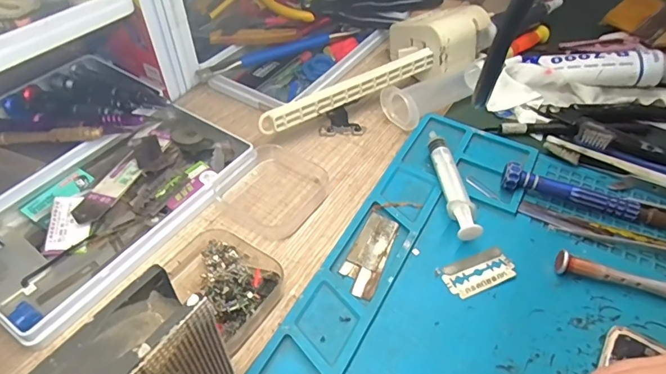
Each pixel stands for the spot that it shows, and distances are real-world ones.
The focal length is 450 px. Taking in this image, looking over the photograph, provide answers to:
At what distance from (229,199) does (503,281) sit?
0.181 meters

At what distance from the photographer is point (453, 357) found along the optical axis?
0.744 ft

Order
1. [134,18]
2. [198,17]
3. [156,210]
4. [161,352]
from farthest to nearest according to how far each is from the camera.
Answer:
1. [198,17]
2. [134,18]
3. [156,210]
4. [161,352]

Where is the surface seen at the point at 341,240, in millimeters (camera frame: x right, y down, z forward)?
(5, 32, 270)

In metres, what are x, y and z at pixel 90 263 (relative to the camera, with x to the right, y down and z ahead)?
(-0.145, 0.046, 0.269)

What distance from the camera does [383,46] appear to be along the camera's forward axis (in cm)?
43.3

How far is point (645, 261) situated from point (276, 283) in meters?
0.218

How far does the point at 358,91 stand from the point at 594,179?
0.588 feet

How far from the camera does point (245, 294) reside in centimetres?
24.2

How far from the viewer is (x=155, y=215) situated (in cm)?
29.0

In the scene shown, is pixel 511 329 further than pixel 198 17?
No

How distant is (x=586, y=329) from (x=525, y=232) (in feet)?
0.214

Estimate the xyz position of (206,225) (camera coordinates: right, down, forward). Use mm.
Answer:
(-82, 25, 291)

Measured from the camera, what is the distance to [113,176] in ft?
1.014

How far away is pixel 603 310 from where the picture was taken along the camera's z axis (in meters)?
0.244

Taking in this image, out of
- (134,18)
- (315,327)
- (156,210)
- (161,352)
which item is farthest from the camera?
(134,18)

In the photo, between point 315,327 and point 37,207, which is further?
point 37,207

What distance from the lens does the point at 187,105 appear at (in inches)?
14.74

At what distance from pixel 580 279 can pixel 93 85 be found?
1.239 ft

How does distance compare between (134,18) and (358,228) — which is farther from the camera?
(134,18)

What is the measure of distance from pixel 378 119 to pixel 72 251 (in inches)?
9.27

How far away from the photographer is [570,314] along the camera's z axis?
242mm

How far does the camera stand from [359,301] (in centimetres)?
24.6
